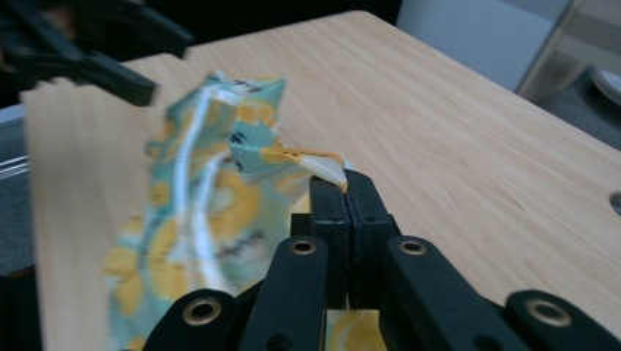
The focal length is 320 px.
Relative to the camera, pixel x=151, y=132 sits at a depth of 37.7 cm.
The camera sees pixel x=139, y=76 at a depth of 20.2 cm.
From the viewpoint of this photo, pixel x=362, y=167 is 35.0 cm away.
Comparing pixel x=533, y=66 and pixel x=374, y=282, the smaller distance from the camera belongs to pixel x=374, y=282.
